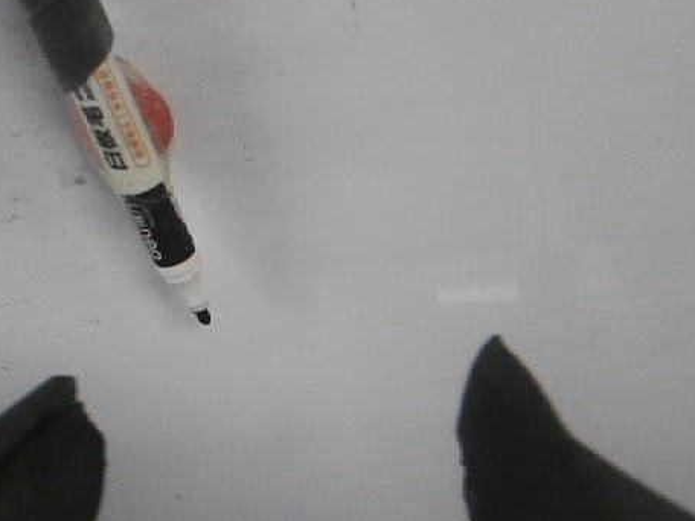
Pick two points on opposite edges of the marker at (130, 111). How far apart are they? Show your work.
Real size ≈ 2.7 cm
Opposite edges: (79, 136), (162, 97)
Size in the image = √((162 - 79)² + (136 - 97)²) = 92 px
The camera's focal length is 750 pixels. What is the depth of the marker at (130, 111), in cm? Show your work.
Distance = focal length × real size / size in the image = 750 × 2.7 / 92 = 22.0 cm
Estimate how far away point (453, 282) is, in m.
0.279
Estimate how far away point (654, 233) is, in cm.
27.4
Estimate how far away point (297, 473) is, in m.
0.324
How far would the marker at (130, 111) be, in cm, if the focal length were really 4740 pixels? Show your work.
Distance = focal length × real size / size in the image = 4740 × 2.7 / 92 = 139.1 cm
